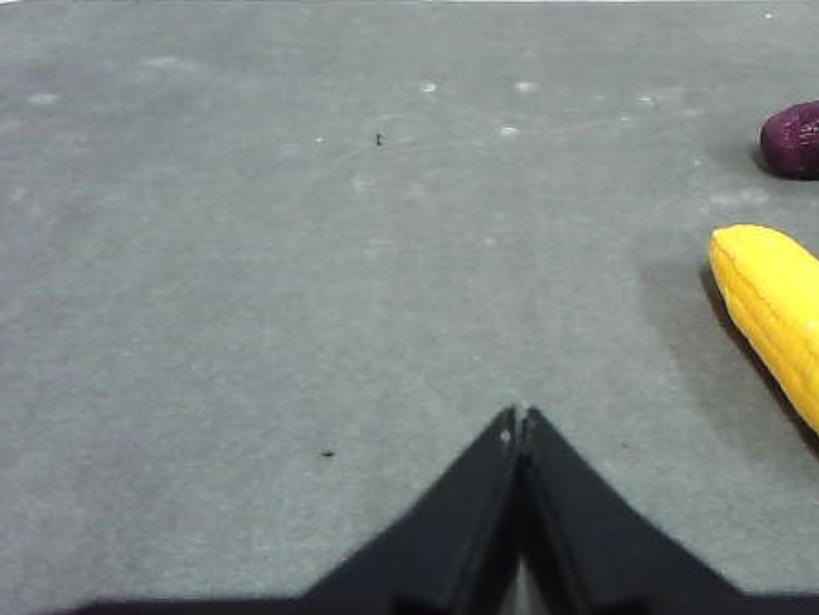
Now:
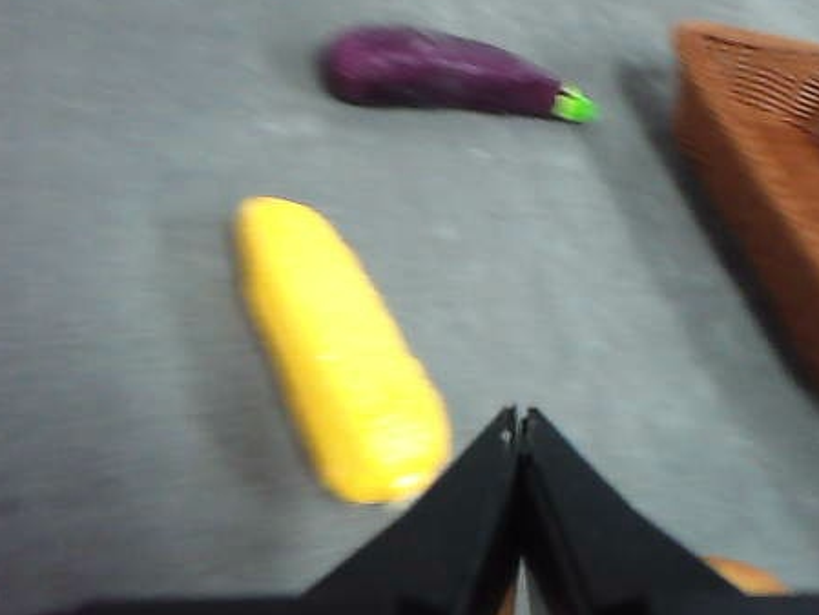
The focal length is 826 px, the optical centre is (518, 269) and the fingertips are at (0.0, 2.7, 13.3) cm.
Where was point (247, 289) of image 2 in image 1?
[726, 301]
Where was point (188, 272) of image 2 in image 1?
[669, 301]
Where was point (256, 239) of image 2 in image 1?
[728, 254]
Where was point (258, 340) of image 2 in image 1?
[745, 346]
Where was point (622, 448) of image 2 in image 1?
out of view
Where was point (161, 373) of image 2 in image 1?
[655, 372]
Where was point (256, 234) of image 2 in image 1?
[727, 250]
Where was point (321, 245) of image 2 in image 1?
[792, 253]
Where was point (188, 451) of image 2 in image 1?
[693, 431]
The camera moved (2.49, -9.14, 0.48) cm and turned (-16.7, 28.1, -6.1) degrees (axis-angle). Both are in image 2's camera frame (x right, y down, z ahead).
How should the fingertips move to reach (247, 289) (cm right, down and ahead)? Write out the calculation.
Match in image 1: (726, 301)
Lens distortion: small
Corrected for the turn = (726, 301) rotated by (16.7, -28.1, 6.1) degrees = (319, 51)
Shift in y = 51 - 289 = -238 px
Pixels from centre = 51 - 269 = -218 px
Depth = (focal length × move down - pixels from centre × move ahead) / shift = (826 × (-9.14) - (-218) × 0.48) / (-238) = (-7549.64 - (-104.64)) / (-238) = -7445 / (-238) = 31.3 cm
Right of the camera = (x - centre x) × depth / focal length = (247 - 518) × 31.3 / 826 = -10.3 cm
Down from the camera = (y - centre y) × depth / focal length = (289 - 269) × 31.3 / 826 = 0.8 cm
Offset = (right, down, depth) - fingertips = (-10.3, 0.8, 31.3) - (0.0, 2.7, 13.3) = (-10.3, -1.9, 18.0) cm
Would closing now pinch that exact spot? no
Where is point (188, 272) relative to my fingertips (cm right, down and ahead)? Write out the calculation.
Match in image 1: (669, 301)
Lens distortion: small
Corrected for the turn = (669, 301) rotated by (16.7, -28.1, 6.1) degrees = (259, 42)
Shift in y = 42 - 272 = -230 px
Pixels from centre = 42 - 269 = -227 px
Depth = (focal length × move down - pixels from centre × move ahead) / shift = (826 × (-9.14) - (-227) × 0.48) / (-230) = (-7549.64 - (-108.96)) / (-230) = -7440.68 / (-230) = 32.4 cm
Right of the camera = (x - centre x) × depth / focal length = (188 - 518) × 32.4 / 826 = -12.9 cm
Down from the camera = (y - centre y) × depth / focal length = (272 - 269) × 32.4 / 826 = 0.1 cm
Offset = (right, down, depth) - fingertips = (-12.9, 0.1, 32.4) - (0.0, 2.7, 13.3) = (-12.9, -2.6, 19.1) cm
Would closing now pinch that exact spot? no
